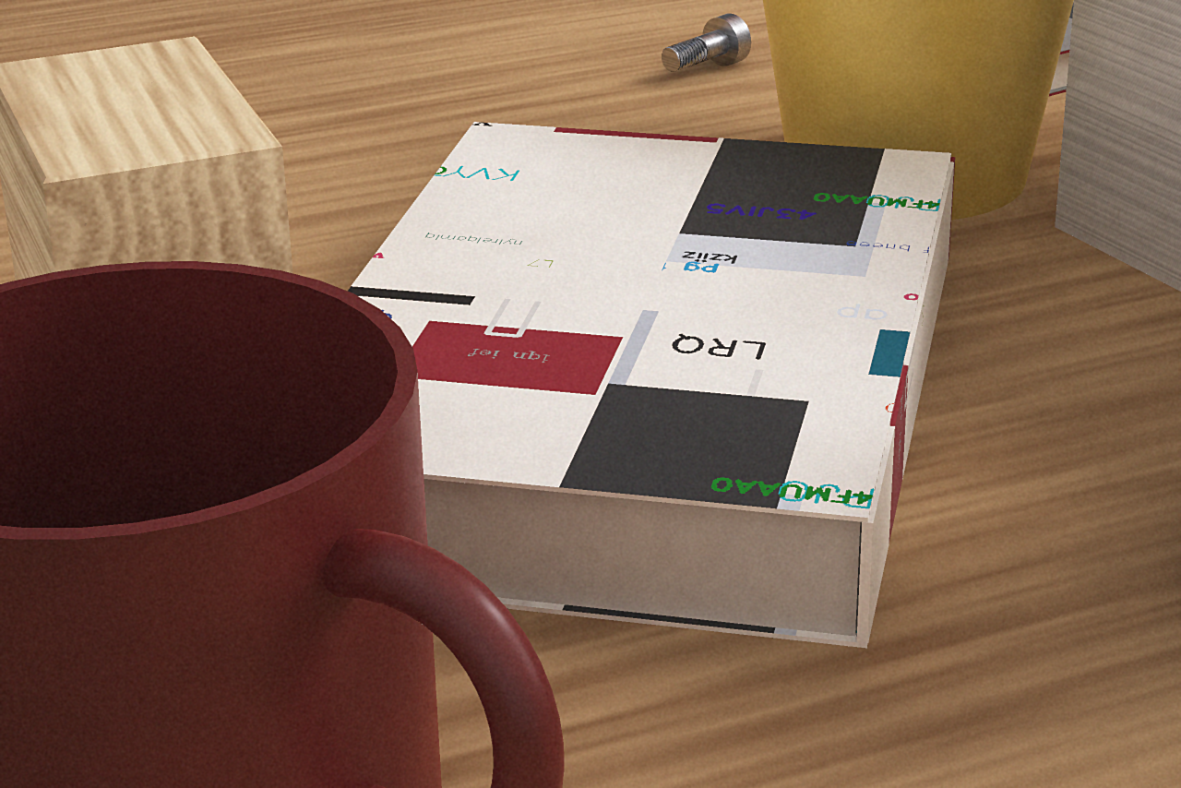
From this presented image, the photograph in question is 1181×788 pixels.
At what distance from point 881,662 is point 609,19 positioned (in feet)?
1.231

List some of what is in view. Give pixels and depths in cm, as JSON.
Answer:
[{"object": "bolt", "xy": [713, 44], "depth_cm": 69.6}]

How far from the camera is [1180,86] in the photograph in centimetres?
53.9

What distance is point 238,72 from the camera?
27.89 inches

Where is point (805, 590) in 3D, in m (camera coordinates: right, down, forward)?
(0.040, 0.036, 0.421)

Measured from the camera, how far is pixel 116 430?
0.394 m

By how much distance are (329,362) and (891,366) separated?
134 mm

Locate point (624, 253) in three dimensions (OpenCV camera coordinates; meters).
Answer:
(0.008, -0.032, 0.513)

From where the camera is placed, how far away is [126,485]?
1.309 ft

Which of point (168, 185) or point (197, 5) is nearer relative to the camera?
point (168, 185)

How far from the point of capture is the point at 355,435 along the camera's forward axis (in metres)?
0.379

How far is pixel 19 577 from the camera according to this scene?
307 millimetres

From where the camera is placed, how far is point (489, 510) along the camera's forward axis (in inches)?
16.87

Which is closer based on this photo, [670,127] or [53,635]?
[53,635]

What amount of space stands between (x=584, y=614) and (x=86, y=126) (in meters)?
0.155

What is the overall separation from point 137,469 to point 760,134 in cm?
29.9

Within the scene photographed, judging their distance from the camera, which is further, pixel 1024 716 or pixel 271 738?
pixel 1024 716

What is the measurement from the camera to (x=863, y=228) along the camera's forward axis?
52.4 centimetres
